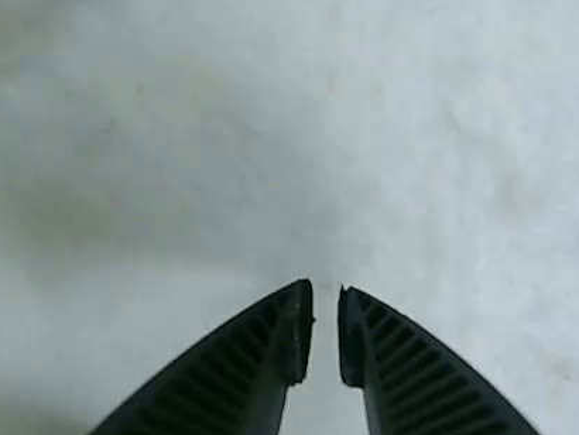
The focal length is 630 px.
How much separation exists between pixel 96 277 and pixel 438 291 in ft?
0.252

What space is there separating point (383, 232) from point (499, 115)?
0.112 ft

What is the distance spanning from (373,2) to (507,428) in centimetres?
7.6

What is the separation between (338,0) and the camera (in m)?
0.117

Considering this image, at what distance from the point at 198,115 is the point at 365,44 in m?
0.036

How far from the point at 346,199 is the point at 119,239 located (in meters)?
0.051

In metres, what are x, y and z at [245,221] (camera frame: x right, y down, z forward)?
(-0.009, 0.001, 0.138)

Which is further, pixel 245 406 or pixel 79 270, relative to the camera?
pixel 79 270

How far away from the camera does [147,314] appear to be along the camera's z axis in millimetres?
151

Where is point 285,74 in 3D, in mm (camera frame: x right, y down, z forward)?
(-1, -28, 124)

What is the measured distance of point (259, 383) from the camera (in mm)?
100

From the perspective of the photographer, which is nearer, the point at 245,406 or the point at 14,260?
the point at 245,406

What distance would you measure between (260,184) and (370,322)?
39 millimetres

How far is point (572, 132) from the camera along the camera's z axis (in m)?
0.121

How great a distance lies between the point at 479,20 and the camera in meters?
0.115

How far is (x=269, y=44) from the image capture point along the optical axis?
0.122m

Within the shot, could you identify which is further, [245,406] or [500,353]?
[500,353]

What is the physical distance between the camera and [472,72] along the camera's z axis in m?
0.119

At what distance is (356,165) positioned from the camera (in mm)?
130

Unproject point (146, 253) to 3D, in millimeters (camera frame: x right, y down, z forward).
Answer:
(-31, 8, 144)

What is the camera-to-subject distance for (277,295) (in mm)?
124
